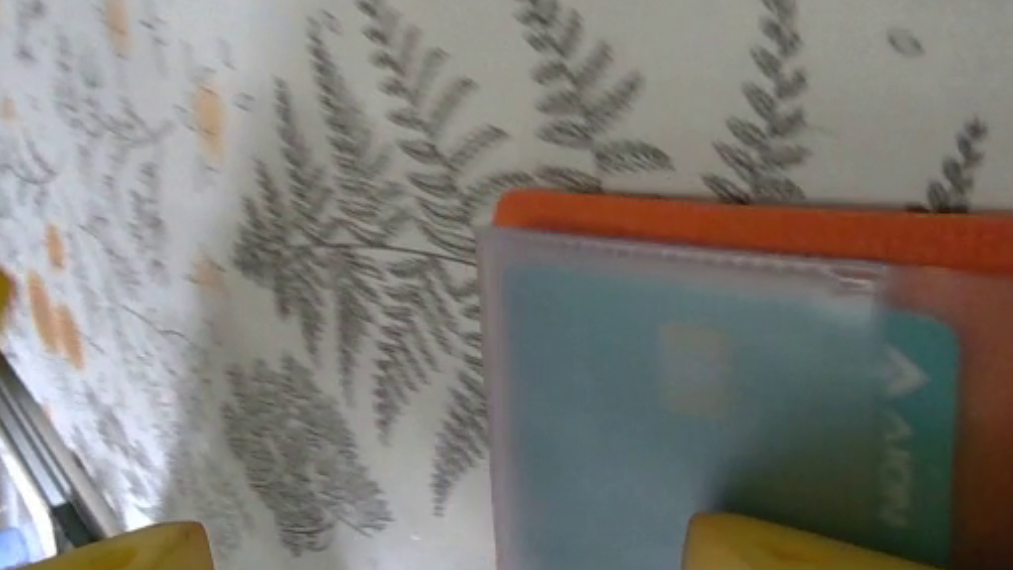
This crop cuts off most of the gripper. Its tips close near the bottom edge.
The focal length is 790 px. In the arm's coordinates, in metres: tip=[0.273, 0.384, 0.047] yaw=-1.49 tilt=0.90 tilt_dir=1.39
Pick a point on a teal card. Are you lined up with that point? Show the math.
Teal card: at (889, 417)
Going straight down, the gripper lands at: (597, 480)
Gap right in the picture ≈ 0.036 m
Gap up in the picture ≈ 0.021 m
Picture right, in the arm's axes = (cos(yaw), sin(yaw)) = (cos(-1.49), sin(-1.49)) = (0.081, -0.997)
Picture up, in the arm's axes = (-sin(yaw), cos(yaw)) = (0.997, 0.081)
Move = gap right · picture right + gap up · picture up = 0.036 · (0.081, -0.997) + 0.021 · (0.997, 0.081) = (0.024, -0.034) m
Target = tip + move = (0.273, 0.384) + (0.024, -0.034) = (0.297, 0.350) m
Length of the move = √(0.024² + (-0.034)²) = 0.042 m
Lined up (within 0.02 m)? 0.042 ≥ 0.02, so no
